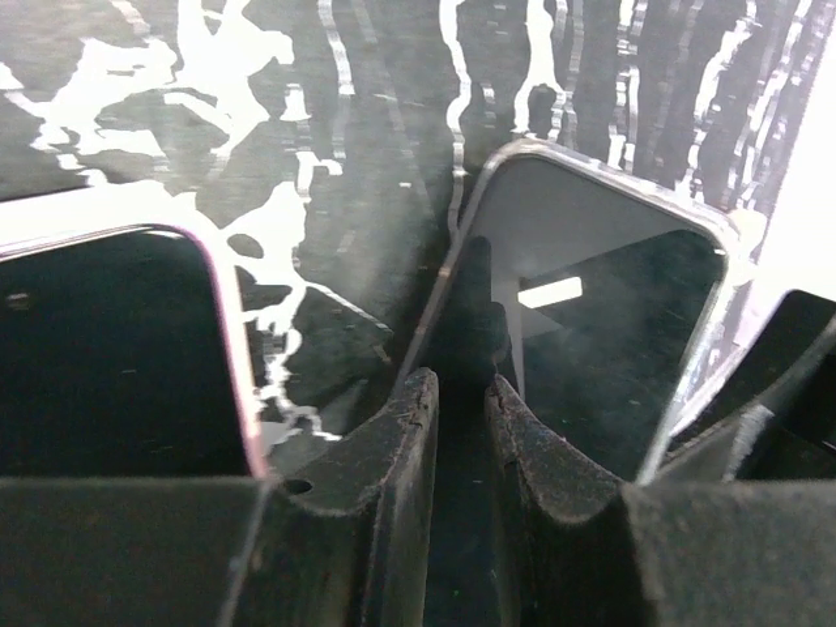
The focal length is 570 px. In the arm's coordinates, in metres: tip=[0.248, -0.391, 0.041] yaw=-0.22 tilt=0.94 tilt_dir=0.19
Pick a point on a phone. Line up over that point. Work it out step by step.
Phone: at (88, 362)
Where the gripper would land: (457, 385)
Gap right in the image ≈ -0.073 m
Gap up in the image ≈ 0.042 m
Image right, in the arm's axes = (cos(yaw), sin(yaw)) = (cos(-0.22), sin(-0.22)) = (0.976, -0.218)
Image up, in the arm's axes = (-sin(yaw), cos(yaw)) = (0.218, 0.976)
Move = gap right × image right + gap up × image up = -0.073 × (0.976, -0.218) + 0.042 × (0.218, 0.976) = (-0.062, 0.057) m
Goal = tip + move = (0.248, -0.391) + (-0.062, 0.057) = (0.186, -0.334) m
Distance to move = √((-0.062)² + 0.057²) = 0.084 m
Lined up already (within 0.02 m)? 0.084 ≥ 0.02, so no
